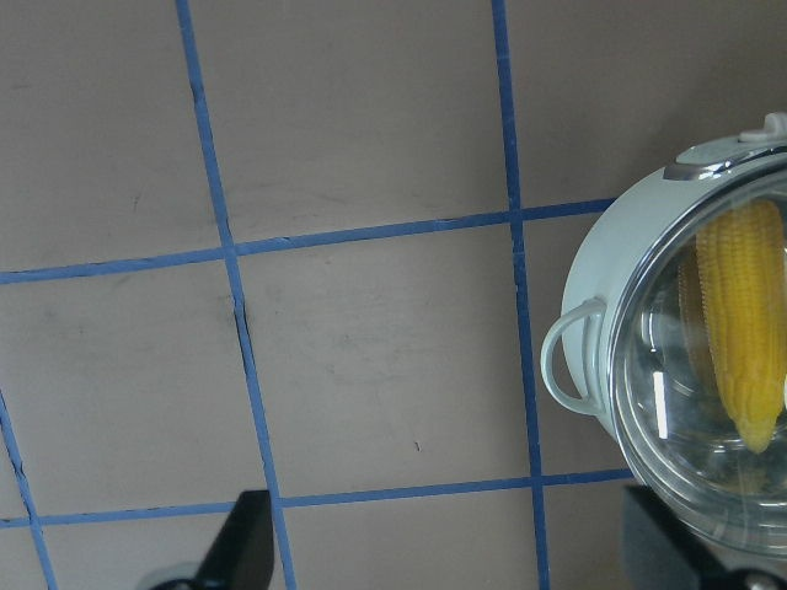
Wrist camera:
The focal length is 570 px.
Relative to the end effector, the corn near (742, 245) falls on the right.
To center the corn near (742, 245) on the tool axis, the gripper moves 8.3 in to the right and 2.7 in up.
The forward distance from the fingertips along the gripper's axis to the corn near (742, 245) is 8.4 in.
